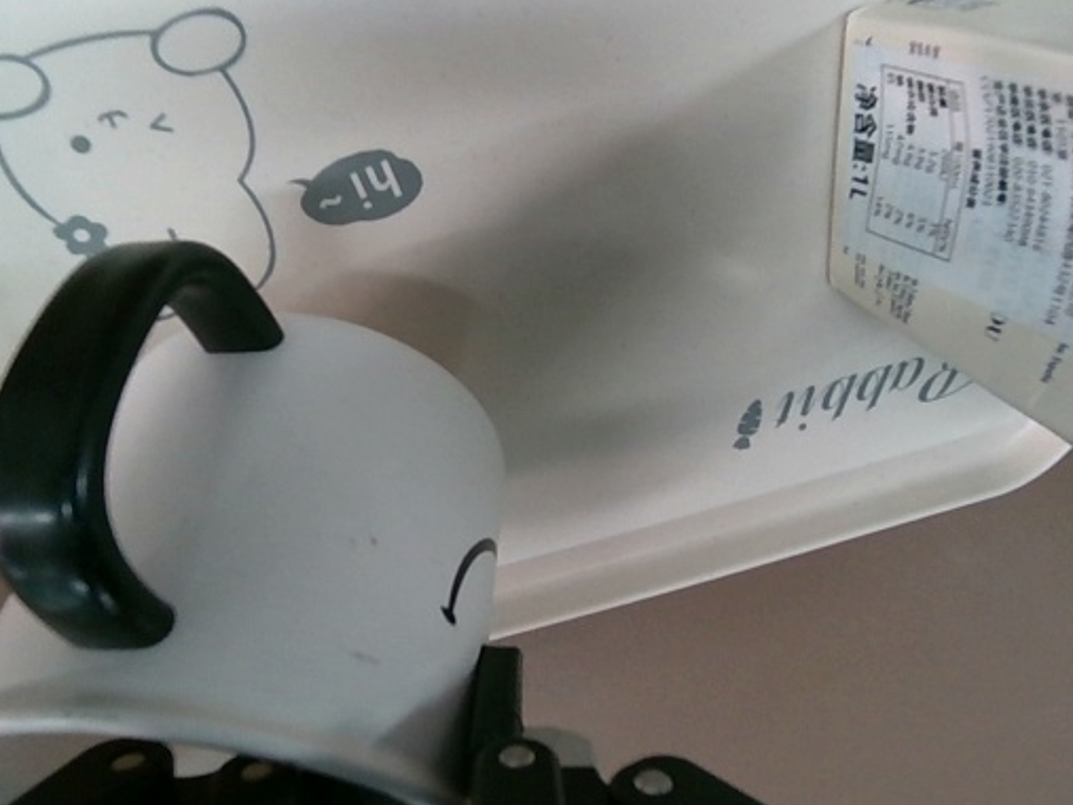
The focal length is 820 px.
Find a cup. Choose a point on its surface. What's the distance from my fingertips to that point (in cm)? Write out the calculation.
Where the fingertips would meet: at (465, 696), depth: about 16.4 cm
Cup: at (240, 526), depth: about 12.4 cm
Ahead = object depth - fingertip depth = 12.4 - 16.4 = -4.0 cm
Right of the fingertips: about -3.1 cm
Down from the fingertips: about -4.1 cm
Total distance = sqrt(ahead^2 + right^2 + down^2) = sqrt((-4.0)^2 + (-3.1)^2 + (-4.1)^2) = 6.5 cm
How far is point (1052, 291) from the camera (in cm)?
15.7
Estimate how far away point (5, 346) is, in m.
0.191
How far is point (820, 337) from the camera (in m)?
0.235
